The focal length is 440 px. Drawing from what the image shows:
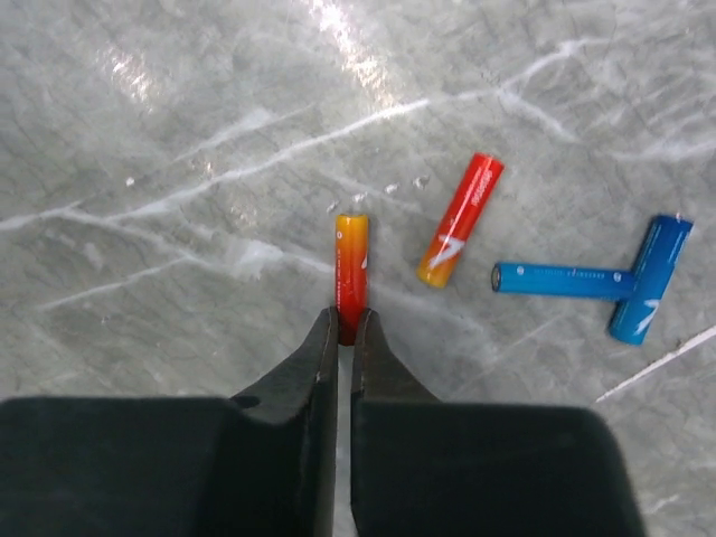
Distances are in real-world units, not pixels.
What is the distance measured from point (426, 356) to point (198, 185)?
0.096m

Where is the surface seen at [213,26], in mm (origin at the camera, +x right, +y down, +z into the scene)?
(-46, -72, 132)

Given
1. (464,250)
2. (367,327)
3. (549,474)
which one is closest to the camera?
(549,474)

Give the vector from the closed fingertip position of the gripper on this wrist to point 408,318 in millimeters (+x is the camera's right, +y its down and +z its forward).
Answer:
(20, -1, 3)

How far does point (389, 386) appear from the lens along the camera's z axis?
0.083 meters

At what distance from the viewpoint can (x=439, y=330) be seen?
15.3 centimetres

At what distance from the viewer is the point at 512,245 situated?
0.145 m

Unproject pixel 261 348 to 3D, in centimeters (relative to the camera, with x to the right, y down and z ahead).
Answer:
(-3.7, 2.9, 15.6)

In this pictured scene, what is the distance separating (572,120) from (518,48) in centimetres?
2.7

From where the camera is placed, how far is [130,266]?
150 mm

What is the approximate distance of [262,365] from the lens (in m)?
0.158

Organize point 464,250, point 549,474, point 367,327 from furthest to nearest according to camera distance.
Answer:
1. point 464,250
2. point 367,327
3. point 549,474

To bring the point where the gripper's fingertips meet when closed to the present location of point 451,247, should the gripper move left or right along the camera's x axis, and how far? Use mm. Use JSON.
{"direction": "right", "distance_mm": 32}

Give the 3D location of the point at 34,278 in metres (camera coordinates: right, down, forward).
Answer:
(-0.116, 0.004, 0.152)

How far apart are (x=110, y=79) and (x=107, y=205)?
0.129 feet

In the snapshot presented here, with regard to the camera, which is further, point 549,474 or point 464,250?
point 464,250

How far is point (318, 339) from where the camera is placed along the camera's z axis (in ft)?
0.373

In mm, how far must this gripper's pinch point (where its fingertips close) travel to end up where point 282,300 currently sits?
25

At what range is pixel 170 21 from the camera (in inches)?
5.19

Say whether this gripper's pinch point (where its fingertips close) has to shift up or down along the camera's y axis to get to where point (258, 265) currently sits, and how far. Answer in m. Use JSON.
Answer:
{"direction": "up", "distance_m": 0.019}

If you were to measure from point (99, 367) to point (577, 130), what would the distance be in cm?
18.3

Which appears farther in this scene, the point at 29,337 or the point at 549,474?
the point at 29,337

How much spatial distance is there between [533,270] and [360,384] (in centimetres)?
7.8

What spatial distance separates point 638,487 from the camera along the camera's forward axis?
0.544 ft

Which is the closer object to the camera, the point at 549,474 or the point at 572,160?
the point at 549,474

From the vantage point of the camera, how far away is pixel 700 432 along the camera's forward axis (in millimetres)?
160
